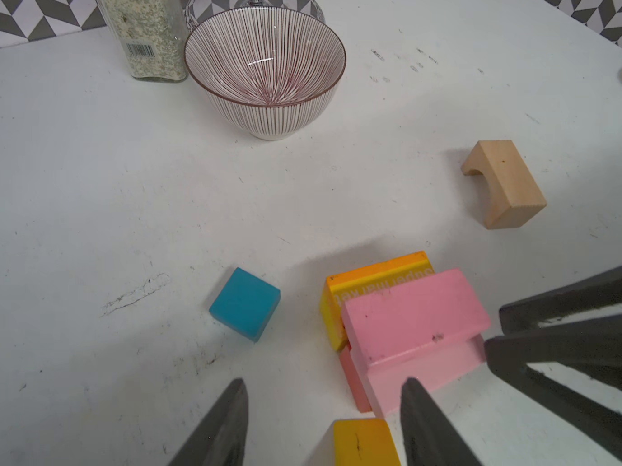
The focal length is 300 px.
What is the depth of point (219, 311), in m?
0.172
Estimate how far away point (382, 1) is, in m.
0.406
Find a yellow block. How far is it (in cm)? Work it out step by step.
Pixel: (362, 436)
Edges: (334, 442), (393, 442)
Span in pixels = 393 − 334 = 59 px
Actual span ≈ 2.9 cm
Depth = focal length × actual span ÷ span in pixels = 300 × 2.9 ÷ 59 = 14.7 cm
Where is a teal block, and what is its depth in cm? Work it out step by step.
Pixel: (245, 305)
Edges: (222, 290), (269, 317)
Span in pixels = √((269 − 222)² + (317 − 290)²) = 54 px
Actual span ≈ 3.2 cm
Depth = focal length × actual span ÷ span in pixels = 300 × 3.2 ÷ 54 = 17.8 cm
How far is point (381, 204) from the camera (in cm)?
23.6
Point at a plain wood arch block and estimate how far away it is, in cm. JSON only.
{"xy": [494, 160], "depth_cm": 22.9}
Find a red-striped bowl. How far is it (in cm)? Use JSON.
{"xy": [265, 58], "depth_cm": 26.8}
